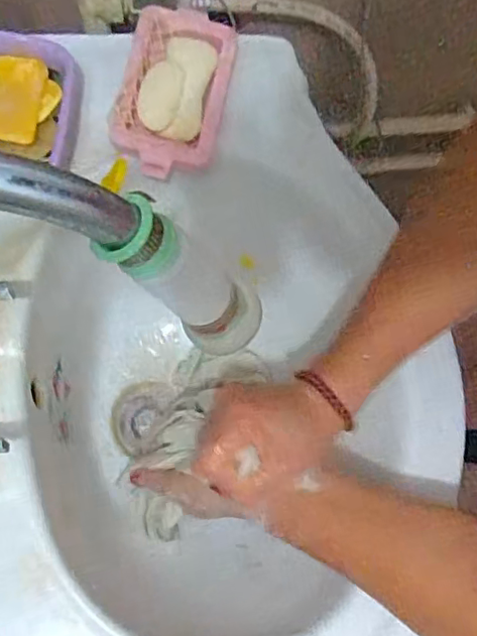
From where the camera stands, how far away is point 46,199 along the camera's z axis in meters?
0.196

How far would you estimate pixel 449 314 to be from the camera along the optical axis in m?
0.367

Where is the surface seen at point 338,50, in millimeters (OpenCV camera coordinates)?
(124, -335, 806)

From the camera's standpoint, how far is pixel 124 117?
0.473 metres

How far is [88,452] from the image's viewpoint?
0.493 meters

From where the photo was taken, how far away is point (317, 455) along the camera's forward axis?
353 millimetres

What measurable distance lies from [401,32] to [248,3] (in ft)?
0.636

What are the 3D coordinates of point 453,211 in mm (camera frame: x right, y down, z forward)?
(128, -60, 367)

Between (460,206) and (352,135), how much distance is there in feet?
2.001

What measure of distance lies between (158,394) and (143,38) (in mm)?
310

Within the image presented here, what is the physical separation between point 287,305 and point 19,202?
1.204 ft

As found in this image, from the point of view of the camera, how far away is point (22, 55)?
18.38 inches

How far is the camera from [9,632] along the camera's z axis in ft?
1.078

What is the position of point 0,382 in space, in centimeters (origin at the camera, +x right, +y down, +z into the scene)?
(-16.6, 4.7, 38.5)

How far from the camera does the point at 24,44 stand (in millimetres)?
467

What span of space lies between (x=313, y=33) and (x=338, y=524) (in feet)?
2.163

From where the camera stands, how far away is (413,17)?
0.761 meters
